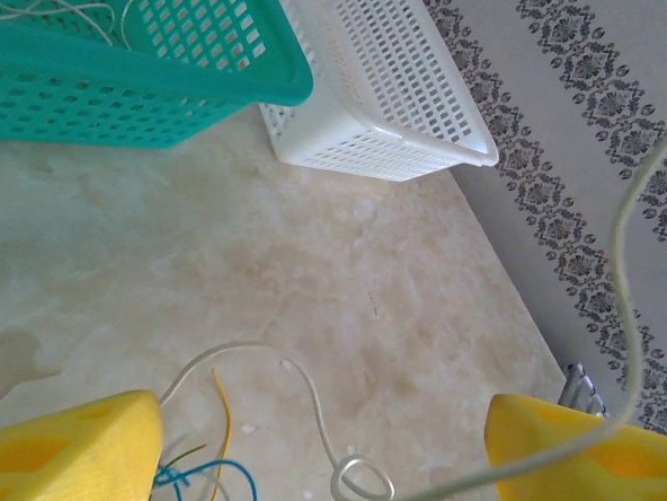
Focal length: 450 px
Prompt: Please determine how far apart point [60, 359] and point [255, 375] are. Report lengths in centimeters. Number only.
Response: 10.9

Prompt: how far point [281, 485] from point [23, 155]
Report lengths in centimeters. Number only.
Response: 23.0

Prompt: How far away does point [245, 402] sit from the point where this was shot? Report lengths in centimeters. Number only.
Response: 25.8

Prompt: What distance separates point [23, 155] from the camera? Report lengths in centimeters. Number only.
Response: 22.9

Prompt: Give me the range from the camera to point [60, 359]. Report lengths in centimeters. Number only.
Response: 20.1

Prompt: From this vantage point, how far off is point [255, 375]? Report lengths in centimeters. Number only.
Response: 27.1

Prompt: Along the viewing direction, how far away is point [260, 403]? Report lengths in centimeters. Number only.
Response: 26.5

